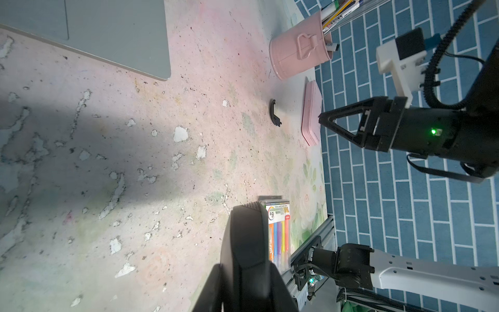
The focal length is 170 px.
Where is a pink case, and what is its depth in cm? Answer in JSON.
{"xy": [312, 105], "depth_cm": 54.1}
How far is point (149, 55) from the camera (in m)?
0.183
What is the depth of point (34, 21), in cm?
12.2
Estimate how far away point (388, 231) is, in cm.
62.6
